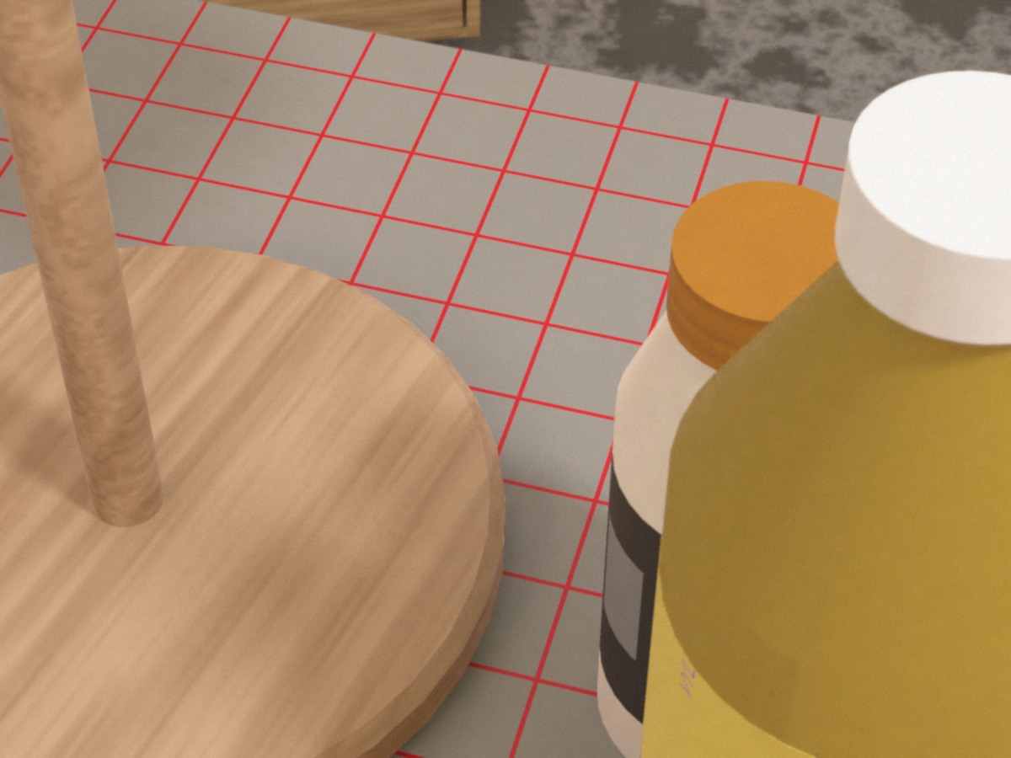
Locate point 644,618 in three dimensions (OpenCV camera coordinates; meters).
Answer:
(0.024, 0.041, 0.357)

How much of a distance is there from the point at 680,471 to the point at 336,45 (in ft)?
0.944

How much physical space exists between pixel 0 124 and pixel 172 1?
60mm

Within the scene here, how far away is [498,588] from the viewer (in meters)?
0.418

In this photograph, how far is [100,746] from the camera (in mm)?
377

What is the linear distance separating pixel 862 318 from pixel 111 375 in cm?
17.9

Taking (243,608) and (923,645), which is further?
(243,608)

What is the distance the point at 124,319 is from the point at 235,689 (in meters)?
0.071

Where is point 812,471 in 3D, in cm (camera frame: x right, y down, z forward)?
(3.6, 1.1, 24.5)

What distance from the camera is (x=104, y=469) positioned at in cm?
39.7

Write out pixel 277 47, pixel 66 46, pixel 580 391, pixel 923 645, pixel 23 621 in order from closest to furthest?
pixel 923 645 < pixel 66 46 < pixel 23 621 < pixel 580 391 < pixel 277 47

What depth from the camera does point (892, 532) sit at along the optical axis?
0.242 metres

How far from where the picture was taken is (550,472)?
438 millimetres

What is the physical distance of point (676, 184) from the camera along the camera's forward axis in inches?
19.57

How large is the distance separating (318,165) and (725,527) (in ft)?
0.866

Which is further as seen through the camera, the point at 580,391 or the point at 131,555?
the point at 580,391

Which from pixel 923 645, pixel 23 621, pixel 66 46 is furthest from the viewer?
pixel 23 621

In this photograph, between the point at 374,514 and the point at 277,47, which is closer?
the point at 374,514

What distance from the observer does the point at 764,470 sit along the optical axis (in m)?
0.251

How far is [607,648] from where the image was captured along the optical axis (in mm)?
380

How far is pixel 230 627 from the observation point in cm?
39.4

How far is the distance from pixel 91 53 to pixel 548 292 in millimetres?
141

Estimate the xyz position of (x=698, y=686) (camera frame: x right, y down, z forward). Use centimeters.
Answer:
(2.5, 4.0, 27.4)
